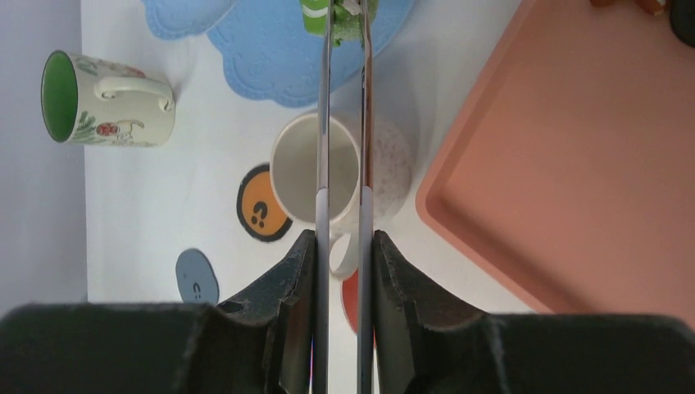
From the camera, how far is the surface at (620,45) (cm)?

Roughly 20.0 cm.

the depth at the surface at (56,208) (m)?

Roughly 0.643 m.

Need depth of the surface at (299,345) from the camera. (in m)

Roughly 0.079 m.

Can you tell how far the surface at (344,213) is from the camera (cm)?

Roughly 22.4 cm.

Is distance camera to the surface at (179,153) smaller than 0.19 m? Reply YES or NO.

NO.

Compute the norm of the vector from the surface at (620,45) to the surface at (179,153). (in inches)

Roughly 18.1 in.

